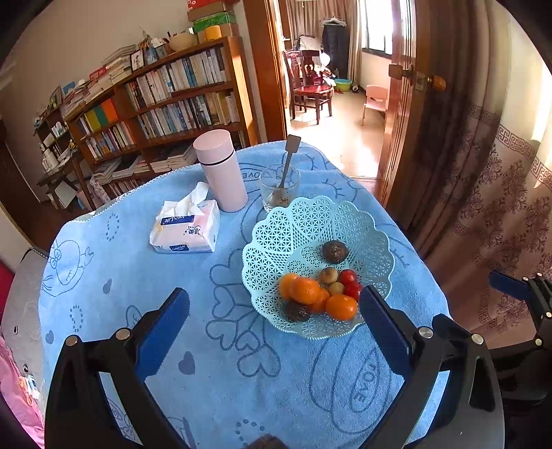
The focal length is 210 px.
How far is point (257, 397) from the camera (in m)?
0.22
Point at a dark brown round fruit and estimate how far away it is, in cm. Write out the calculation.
Position in the image: (334, 251)
Endpoints: (335, 240), (335, 263)
Size in pixels = 263 - 240 = 23 px
Physical size ≈ 3.6 cm
Distance = focal length × physical size / size in pixels = 210 × 3.6 / 23 = 32.9 cm
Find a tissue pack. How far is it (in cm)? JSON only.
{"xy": [188, 232], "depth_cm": 34.3}
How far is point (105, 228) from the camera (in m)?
0.42
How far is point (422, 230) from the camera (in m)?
0.86
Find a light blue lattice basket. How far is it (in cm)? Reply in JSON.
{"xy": [288, 240], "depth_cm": 35.1}
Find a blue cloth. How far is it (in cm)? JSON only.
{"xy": [233, 381], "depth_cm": 23.7}
